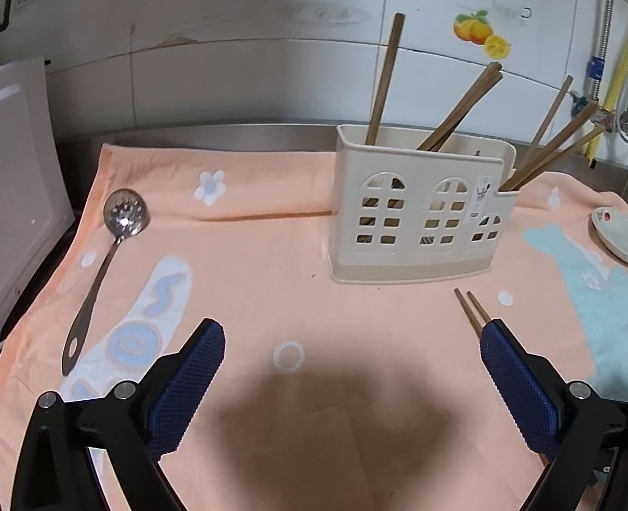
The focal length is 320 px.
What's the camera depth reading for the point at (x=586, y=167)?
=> roughly 42.7 cm
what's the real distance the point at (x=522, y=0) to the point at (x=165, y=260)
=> roughly 59.5 cm
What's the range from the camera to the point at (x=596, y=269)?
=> roughly 33.8 cm
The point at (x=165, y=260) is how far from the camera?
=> roughly 33.8 cm
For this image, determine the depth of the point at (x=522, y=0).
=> roughly 27.5 cm
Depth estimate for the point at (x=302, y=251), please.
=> roughly 35.9 cm
